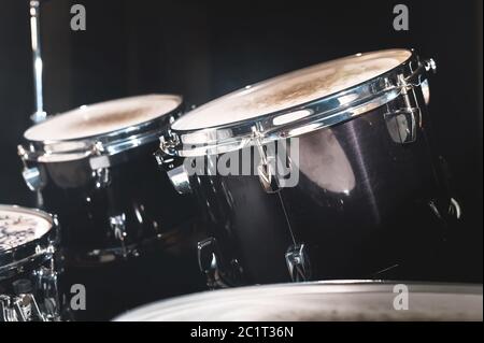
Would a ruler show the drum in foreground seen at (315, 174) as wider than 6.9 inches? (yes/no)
Yes
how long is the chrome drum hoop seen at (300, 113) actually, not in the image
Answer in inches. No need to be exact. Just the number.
13
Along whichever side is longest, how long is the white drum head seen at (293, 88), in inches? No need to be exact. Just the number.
13
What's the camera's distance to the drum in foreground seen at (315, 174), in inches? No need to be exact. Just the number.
46
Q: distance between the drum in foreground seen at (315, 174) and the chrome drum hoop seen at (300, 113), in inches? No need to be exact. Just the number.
3
